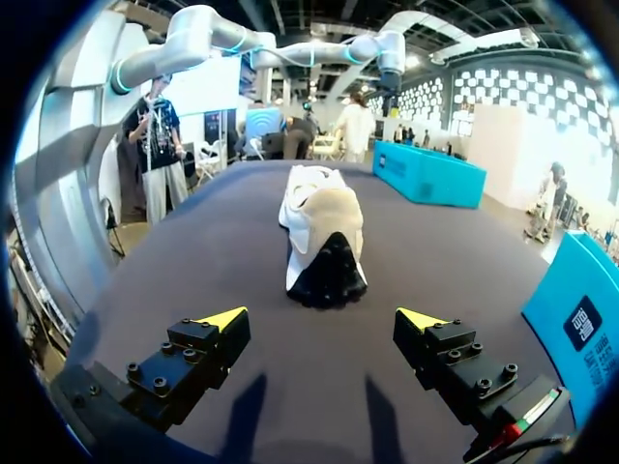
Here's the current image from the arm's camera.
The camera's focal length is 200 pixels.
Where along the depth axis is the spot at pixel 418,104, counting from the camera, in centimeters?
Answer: 554.6 cm.
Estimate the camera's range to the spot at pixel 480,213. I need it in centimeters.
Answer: 52.8 cm.
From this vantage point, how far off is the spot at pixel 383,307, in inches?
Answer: 8.4 in.
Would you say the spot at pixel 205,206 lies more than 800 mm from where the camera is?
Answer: No.
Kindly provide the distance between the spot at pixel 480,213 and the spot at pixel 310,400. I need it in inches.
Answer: 27.6 in.
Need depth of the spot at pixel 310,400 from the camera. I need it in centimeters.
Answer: 12.2 cm.
